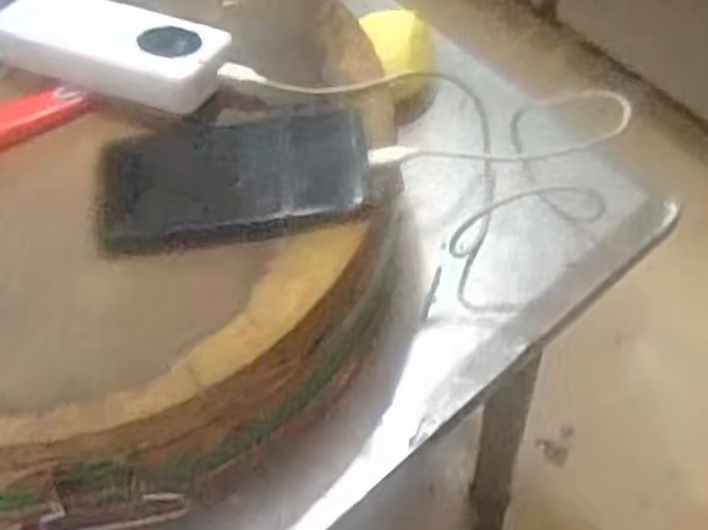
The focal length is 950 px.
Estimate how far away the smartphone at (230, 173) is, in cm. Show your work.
Edges: (94, 197), (368, 163)
Physical size across the view: about 16.5 cm
Apparent size = sqrt((368 - 94)^2 + (197 - 163)^2) = 276 px
Distance = focal length * physical size / apparent size = 950 * 16.5 / 276 = 56.8 cm
